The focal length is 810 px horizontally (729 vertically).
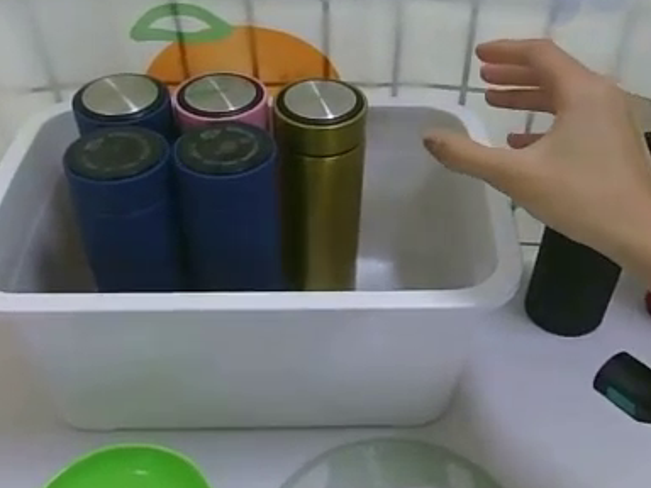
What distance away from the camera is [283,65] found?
1.901 feet

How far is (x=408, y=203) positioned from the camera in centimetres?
66.0

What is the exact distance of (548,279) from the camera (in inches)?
26.22

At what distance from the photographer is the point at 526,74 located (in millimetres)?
428

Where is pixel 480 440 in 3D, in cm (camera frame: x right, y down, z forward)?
(10.9, 15.1, 58.5)

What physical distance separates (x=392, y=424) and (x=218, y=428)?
122mm

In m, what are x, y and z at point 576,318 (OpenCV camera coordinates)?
(0.204, 0.066, 0.669)

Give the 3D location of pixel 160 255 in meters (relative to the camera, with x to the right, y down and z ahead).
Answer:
(-0.110, 0.007, 0.550)

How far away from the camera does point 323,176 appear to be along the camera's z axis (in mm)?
574

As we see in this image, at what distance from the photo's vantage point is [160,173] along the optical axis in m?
0.493

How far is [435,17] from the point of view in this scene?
1.812 ft

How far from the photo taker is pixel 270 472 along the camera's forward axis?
57.0cm

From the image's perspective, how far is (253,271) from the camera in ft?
1.901

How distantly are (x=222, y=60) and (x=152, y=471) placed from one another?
0.308 m
